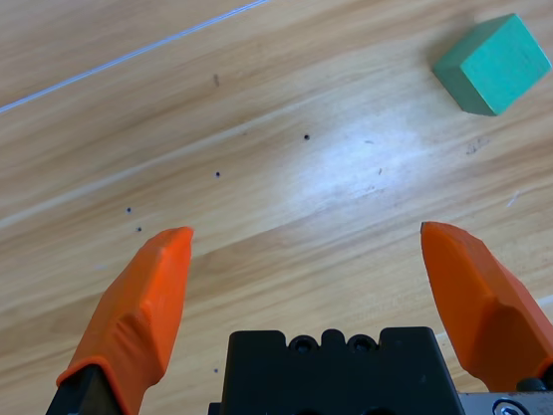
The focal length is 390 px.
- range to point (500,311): 9.3 centimeters.
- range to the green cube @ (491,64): 22.3 centimeters.
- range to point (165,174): 27.6 centimeters.
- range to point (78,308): 30.4 centimeters.
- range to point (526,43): 22.0 centimeters.
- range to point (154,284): 10.3 centimeters.
